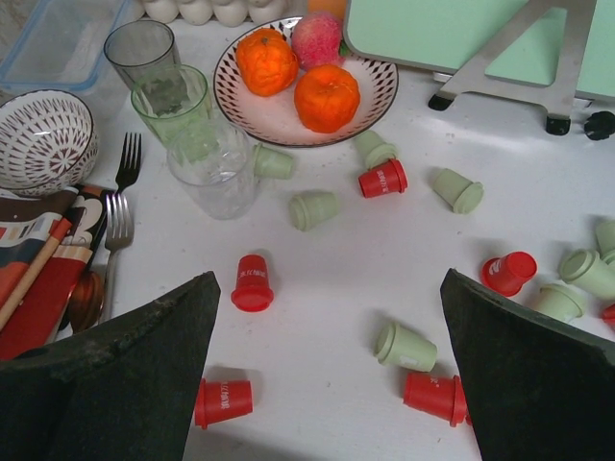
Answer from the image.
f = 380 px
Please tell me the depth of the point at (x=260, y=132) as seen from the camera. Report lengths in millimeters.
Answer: about 407 mm
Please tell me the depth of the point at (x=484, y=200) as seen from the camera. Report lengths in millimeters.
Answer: about 381 mm
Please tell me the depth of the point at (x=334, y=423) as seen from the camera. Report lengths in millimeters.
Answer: about 293 mm
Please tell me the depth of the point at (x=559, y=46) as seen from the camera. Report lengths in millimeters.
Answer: about 355 mm
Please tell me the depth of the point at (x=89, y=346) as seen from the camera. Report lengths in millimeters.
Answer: about 78 mm
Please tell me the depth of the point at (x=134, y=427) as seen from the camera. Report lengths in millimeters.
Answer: about 84 mm
